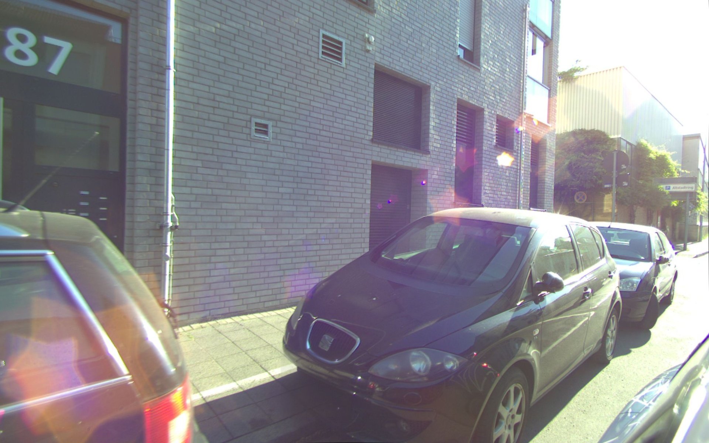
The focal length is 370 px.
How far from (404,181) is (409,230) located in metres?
4.01

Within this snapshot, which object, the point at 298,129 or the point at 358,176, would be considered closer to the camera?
the point at 298,129

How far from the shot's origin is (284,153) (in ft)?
17.0

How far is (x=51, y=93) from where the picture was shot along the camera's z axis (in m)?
3.66

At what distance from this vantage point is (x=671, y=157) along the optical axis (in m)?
26.0

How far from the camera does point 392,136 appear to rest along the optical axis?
6.93 metres

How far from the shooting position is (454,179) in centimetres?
794

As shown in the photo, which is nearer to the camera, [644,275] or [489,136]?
[644,275]

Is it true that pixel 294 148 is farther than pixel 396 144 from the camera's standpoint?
No

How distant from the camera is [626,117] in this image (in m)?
18.6

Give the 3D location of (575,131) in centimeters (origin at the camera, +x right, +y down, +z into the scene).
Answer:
(1218, -445, 1983)

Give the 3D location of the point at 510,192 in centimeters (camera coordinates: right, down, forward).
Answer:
(424, -63, 966)

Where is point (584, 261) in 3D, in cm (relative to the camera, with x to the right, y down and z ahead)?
(215, 39, 336)

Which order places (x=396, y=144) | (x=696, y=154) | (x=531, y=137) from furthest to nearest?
(x=696, y=154), (x=531, y=137), (x=396, y=144)

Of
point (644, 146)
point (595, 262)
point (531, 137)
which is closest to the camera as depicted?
point (595, 262)

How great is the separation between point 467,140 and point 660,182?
59.8 ft

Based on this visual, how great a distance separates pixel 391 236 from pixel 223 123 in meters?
2.58

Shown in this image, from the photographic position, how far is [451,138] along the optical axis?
7808 mm

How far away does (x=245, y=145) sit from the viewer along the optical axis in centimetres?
478

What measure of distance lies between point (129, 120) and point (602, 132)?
859 inches

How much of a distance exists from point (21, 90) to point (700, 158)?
41407 mm

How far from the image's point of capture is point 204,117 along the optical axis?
14.6ft

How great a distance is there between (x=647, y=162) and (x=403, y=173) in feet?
68.4
